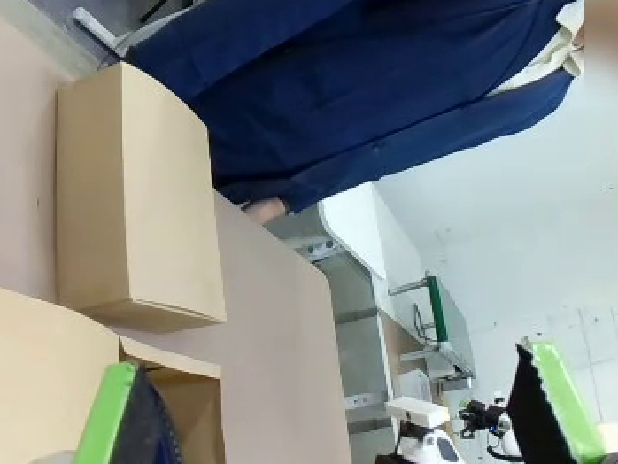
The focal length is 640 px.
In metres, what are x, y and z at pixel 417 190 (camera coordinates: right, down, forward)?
(0.629, -0.240, 3.700)

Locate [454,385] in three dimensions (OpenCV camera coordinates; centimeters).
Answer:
(61.3, 65.1, 262.4)

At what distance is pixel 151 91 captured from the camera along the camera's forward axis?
650mm

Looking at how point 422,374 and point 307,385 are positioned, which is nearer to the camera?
point 307,385

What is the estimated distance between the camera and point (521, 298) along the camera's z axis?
3604 mm

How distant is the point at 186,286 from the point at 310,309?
619 mm

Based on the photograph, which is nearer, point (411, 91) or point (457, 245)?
point (411, 91)

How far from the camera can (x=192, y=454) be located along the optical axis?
643 mm

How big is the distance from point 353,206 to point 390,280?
60.1cm

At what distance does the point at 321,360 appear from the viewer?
4.006ft

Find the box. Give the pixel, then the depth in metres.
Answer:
(18, 381), 0.369 metres

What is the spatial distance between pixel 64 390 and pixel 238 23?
579 mm

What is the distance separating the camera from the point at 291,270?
117.0cm

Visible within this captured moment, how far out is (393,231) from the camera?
2527 millimetres

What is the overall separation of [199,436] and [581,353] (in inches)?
125.29

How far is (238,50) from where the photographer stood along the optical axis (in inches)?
33.60

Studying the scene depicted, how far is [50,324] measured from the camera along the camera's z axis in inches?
16.46

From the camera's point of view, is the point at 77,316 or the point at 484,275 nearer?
the point at 77,316
